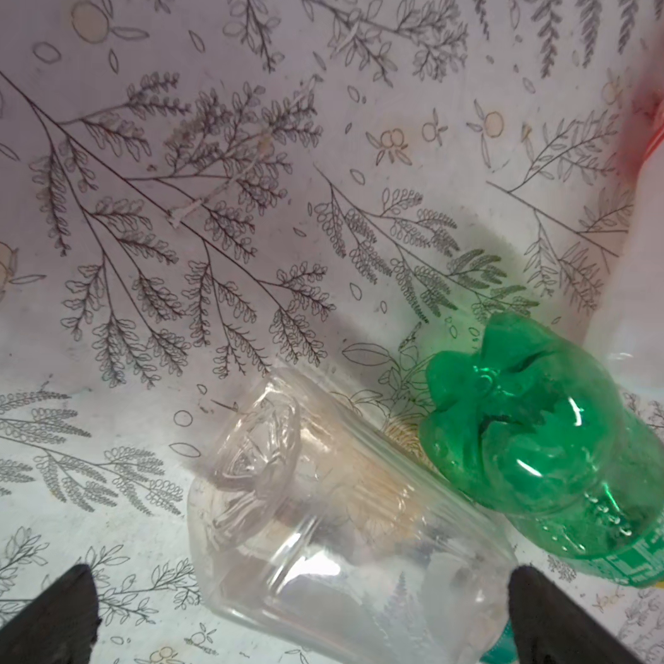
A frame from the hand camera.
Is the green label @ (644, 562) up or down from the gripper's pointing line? down
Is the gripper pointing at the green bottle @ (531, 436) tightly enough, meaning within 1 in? no
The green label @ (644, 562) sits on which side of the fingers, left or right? right
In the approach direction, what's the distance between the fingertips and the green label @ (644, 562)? around 40 mm
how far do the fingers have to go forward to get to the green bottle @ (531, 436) around 42 mm
